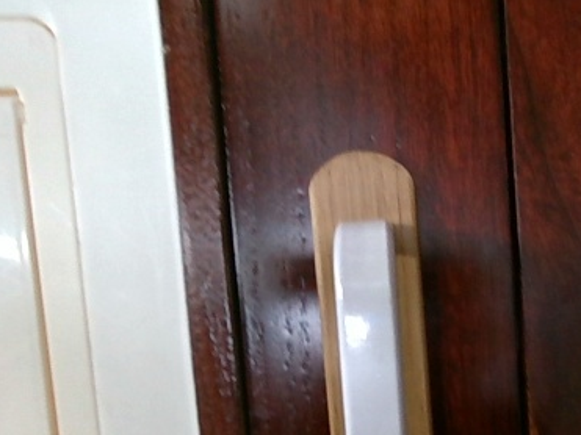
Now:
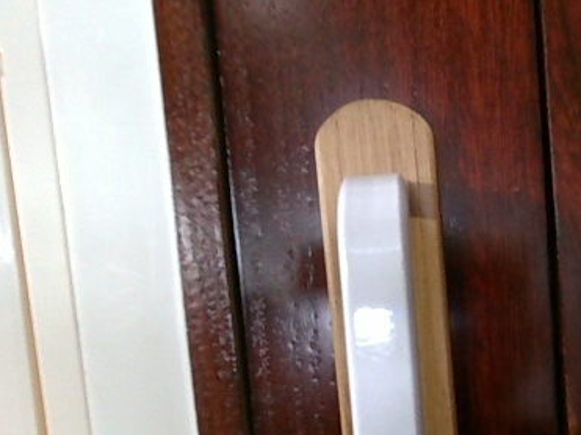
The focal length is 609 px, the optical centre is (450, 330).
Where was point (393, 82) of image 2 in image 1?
[379, 135]
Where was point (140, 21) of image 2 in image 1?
[151, 76]
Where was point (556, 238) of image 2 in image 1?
[520, 273]
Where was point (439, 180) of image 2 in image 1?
[418, 222]
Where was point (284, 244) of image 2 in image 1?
[279, 275]
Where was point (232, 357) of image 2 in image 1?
[232, 377]
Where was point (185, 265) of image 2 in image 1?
[191, 294]
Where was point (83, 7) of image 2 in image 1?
[100, 63]
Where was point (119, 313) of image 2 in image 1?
[129, 337]
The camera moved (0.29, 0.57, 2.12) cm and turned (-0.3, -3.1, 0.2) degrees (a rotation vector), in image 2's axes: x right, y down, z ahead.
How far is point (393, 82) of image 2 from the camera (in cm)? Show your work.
In image 1: (379, 135)
Lens distortion: small
With the camera's turn undone = (379, 135) rotated by (0.3, 3.1, -0.2) degrees = (411, 133)
Disparity in y = 133 - 82 = 51 px
Pixels from centre = 133 - 330 = -197 px
Depth = (focal length · move down - pixels from centre · move ahead) / disparity = (609 · 0.57 - (-197) · 2.12) / 51 = (347.13 - (-417.64)) / 51 = 764.77 / 51 = 15.0 cm
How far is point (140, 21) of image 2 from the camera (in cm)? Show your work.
In image 1: (151, 76)
Lens distortion: small
With the camera's turn undone = (151, 76) rotated by (0.3, 3.1, -0.2) degrees = (189, 80)
Disparity in y = 80 - 21 = 59 px
Pixels from centre = 80 - 330 = -250 px
Depth = (focal length · move down - pixels from centre · move ahead) / disparity = (609 · 0.57 - (-250) · 2.12) / 59 = (347.13 - (-530)) / 59 = 877.13 / 59 = 14.9 cm
